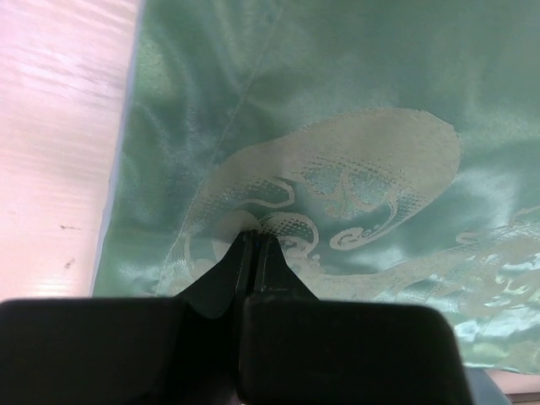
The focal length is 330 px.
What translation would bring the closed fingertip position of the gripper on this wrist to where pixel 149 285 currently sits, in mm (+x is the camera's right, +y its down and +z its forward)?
(-53, 23, 13)

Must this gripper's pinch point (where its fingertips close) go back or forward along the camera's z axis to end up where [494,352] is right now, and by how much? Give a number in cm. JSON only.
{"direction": "forward", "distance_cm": 12.5}

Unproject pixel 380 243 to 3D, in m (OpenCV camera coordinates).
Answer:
(0.053, 0.018, 0.159)

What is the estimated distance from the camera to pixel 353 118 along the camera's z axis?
10.9 centimetres

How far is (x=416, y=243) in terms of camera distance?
0.164 metres

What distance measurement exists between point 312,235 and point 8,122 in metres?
0.116

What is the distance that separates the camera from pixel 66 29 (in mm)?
80

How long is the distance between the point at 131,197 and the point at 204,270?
5.6 centimetres

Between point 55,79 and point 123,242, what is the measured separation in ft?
0.232

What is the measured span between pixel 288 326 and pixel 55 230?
0.427 feet

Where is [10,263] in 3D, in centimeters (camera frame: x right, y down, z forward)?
(-11.1, 2.5, 14.0)

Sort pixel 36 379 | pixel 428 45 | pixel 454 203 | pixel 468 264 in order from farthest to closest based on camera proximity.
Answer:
1. pixel 468 264
2. pixel 454 203
3. pixel 428 45
4. pixel 36 379

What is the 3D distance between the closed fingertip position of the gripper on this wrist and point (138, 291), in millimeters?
66

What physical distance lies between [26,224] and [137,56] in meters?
0.083

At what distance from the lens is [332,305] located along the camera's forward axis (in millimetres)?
33

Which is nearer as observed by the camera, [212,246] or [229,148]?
[229,148]

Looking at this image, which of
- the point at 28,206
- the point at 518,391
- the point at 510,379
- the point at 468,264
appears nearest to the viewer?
the point at 28,206

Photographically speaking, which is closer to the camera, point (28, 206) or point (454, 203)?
point (28, 206)

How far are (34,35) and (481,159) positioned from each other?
0.148 metres

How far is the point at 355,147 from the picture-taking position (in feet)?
0.386

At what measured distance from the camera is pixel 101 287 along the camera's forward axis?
0.519 ft

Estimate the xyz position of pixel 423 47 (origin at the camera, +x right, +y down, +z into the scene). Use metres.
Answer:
(0.044, -0.045, 0.094)

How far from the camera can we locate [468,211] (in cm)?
14.8

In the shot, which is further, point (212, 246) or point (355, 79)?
point (212, 246)

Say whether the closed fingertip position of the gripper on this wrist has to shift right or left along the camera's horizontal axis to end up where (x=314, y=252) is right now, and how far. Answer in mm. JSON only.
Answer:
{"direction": "right", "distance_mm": 27}

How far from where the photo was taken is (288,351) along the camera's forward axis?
3.1 cm

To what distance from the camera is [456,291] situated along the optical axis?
8.06 inches
